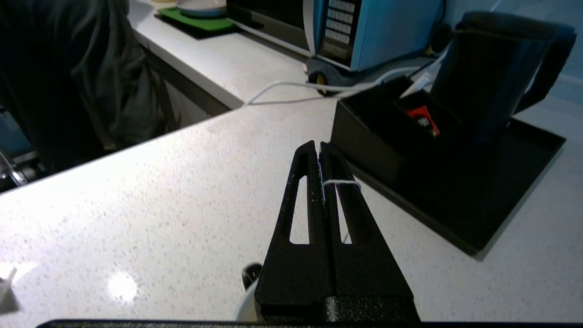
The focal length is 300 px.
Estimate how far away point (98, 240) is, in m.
0.323
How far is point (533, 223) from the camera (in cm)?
37.8
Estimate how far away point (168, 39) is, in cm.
82.9
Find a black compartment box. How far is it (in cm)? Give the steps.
Location: (458, 187)
Opposite edges: (365, 90), (520, 199)
Span in the image = √((520 − 365)² + (199 − 90)²) = 189 px
Physical span ≈ 25.6 cm
Distance from the camera = focal length × physical span / span in the image = 300 × 25.6 / 189 = 40.6 cm
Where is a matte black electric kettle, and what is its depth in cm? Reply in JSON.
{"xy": [504, 43], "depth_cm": 37.3}
